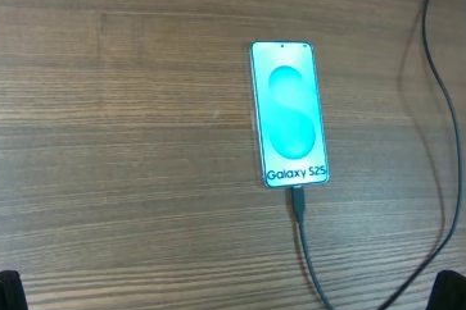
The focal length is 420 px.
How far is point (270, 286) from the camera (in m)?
0.391
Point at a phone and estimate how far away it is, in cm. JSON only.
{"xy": [283, 60], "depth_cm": 41.9}
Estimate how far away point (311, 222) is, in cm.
41.5
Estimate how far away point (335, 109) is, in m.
0.442
